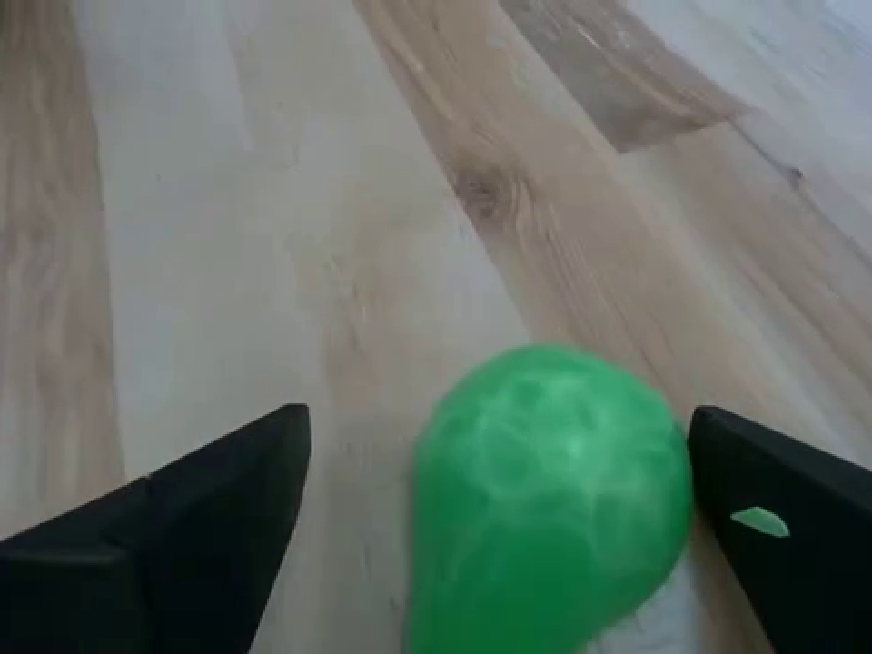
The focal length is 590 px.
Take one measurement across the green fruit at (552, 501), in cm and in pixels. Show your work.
Real span ≈ 4.6 cm
Edge pixels: (415, 496), (691, 508)
Span in pixels = √((691 - 415)² + (508 - 496)²) = 276 px
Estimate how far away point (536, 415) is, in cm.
9.5
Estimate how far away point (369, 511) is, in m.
0.110
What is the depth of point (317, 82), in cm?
17.7
